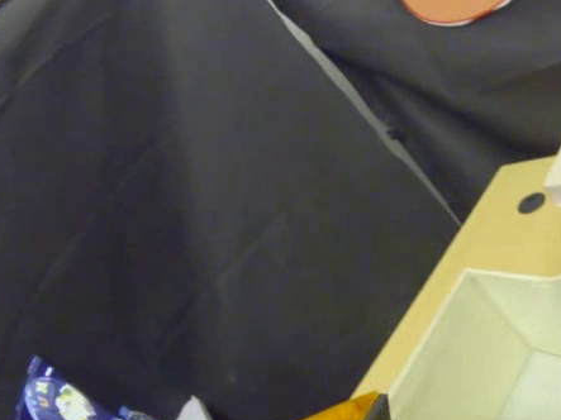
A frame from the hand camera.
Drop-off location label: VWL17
How far off is the surface at (x=504, y=157) from whoever took this picture? Report lengths in millimeters. Just the number. 841
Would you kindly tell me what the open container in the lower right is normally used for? It is normally used for holding or storing things.
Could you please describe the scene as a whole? A dark, slightly wrinkled surface fills most of the view, with a thin pale line running diagonally across it. A tan and whitish open container is at the lower right, and part of a round orange item shows at the top right. A shiny blue item and something bright orange are at the bottom edge.
Tell me if the surface at (x=447, y=80) is nearer to the camera than 500 mm. No
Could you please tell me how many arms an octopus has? An octopus has eight arms.
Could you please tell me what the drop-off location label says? The drop-off location label says VWL17.
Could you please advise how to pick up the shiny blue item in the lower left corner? Grip it gently, without squeezing hard.
